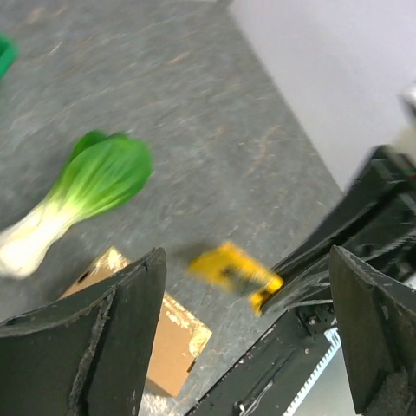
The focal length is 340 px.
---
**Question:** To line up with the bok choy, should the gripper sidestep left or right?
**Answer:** Left

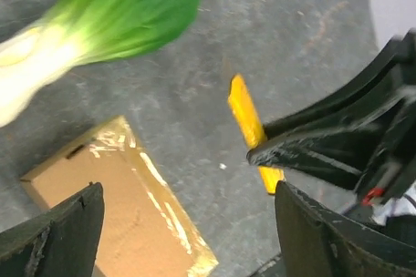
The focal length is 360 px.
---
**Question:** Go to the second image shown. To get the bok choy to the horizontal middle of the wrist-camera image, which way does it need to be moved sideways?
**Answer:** Right

